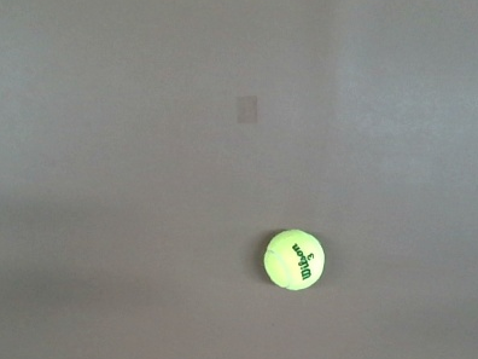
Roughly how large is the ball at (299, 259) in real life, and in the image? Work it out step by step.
Actual size ≈ 6.5 cm
Opposite edges: (264, 259), (324, 259)
Size in the image = 324 - 264 = 60 px
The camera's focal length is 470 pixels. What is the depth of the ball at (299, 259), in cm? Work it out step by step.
Depth = focal length * actual size / size in the image = 470 * 6.5 / 60 = 50.9 cm
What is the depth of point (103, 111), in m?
0.54
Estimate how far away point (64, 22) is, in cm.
52.0
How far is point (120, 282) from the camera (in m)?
0.58
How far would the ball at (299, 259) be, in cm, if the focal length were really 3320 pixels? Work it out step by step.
Depth = focal length * actual size / size in the image = 3320 * 6.5 / 60 = 359.7 cm
